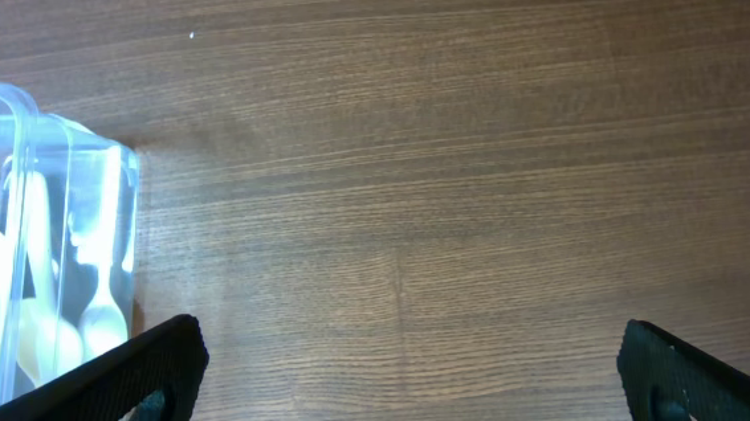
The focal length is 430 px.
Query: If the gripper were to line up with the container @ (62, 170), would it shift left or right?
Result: left
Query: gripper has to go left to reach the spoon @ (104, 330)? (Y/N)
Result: Y
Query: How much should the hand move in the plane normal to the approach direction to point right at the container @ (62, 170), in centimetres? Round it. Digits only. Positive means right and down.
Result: [-25, 5]
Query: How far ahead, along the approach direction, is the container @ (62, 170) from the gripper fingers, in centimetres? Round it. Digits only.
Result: 21
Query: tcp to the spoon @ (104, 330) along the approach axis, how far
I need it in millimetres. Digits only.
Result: 148
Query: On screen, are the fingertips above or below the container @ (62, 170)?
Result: below
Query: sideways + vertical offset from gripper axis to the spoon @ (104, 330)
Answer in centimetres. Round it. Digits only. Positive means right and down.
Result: [-21, 14]
